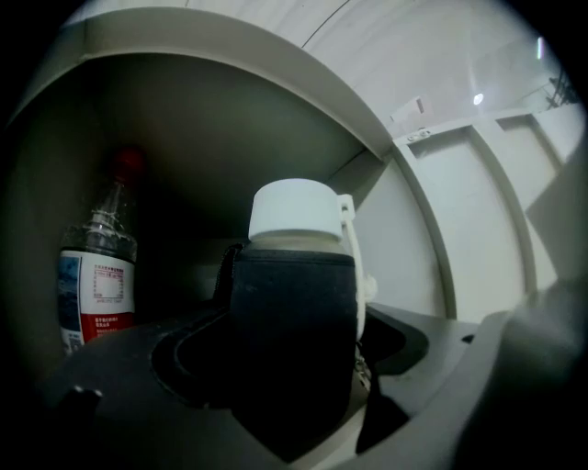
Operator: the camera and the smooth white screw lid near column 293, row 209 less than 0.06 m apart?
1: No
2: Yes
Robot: 1
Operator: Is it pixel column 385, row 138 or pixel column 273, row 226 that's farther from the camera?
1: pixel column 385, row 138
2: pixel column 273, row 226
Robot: 1
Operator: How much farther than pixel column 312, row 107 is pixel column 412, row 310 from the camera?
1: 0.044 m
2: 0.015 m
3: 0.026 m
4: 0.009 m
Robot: 3
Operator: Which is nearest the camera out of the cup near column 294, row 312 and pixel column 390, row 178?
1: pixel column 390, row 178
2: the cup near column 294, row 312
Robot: 2
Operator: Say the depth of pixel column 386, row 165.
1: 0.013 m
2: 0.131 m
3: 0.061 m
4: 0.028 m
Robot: 2
